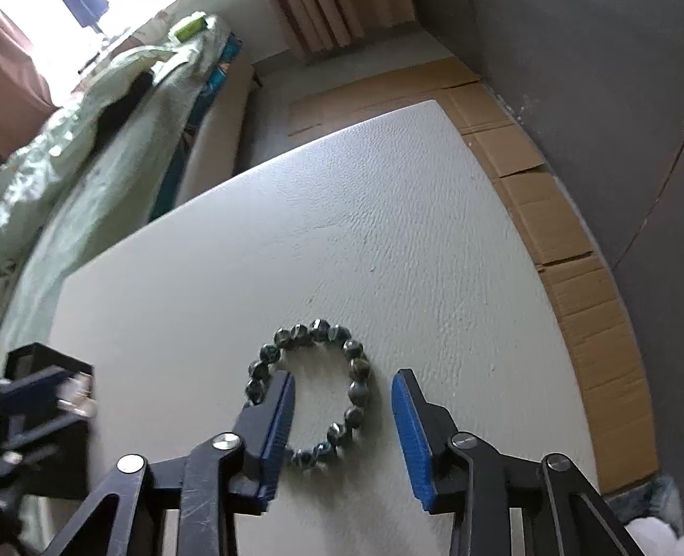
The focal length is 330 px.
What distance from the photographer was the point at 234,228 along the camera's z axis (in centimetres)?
20.4

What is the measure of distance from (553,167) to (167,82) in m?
0.96

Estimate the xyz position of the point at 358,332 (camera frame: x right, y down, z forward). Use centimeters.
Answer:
(0.7, 2.3, 14.0)

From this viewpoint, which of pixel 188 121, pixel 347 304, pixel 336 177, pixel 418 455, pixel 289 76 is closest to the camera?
pixel 418 455

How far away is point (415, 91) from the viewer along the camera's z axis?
93.7 cm

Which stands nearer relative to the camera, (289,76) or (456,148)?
(456,148)

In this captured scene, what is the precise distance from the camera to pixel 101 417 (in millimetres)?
175

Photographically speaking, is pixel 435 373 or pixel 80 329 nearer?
pixel 435 373

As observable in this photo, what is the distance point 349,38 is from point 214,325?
4.875 ft

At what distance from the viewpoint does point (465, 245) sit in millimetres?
139

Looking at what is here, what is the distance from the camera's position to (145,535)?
0.04m

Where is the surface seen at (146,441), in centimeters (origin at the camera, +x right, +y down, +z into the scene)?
(-11.8, 9.7, 15.3)

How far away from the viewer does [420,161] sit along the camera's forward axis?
17.2 centimetres

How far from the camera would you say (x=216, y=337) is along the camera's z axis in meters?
0.17

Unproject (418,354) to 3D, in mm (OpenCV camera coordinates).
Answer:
(31, 30, 126)

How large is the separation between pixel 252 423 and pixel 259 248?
120 millimetres

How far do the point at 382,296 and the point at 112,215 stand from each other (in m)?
0.46

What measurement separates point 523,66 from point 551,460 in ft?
2.73

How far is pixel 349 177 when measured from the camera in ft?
0.61

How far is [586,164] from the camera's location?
478 mm

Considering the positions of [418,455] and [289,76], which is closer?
[418,455]

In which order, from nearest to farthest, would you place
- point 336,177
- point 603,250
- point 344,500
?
point 344,500 < point 336,177 < point 603,250

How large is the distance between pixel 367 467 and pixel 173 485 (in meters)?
0.08
